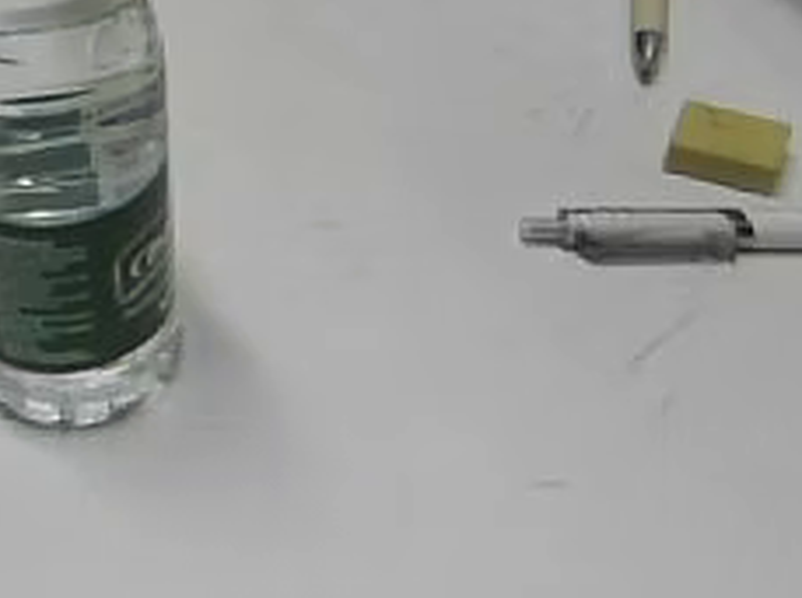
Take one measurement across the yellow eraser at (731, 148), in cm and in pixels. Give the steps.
True span ≈ 3.2 cm
Endpoints: (674, 135), (787, 161)
Span in pixels = √((787 − 674)² + (161 − 135)²) = 116 px
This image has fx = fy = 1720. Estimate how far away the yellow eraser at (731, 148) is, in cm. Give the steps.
Depth = focal length × true span ÷ span in pixels = 1720 × 3.2 ÷ 116 = 47.4 cm
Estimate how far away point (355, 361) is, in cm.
46.4
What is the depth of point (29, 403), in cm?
44.6
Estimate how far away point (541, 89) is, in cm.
53.7
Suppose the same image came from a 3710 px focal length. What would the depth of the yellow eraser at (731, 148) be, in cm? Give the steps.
Depth = focal length × true span ÷ span in pixels = 3710 × 3.2 ÷ 116 = 102.3 cm
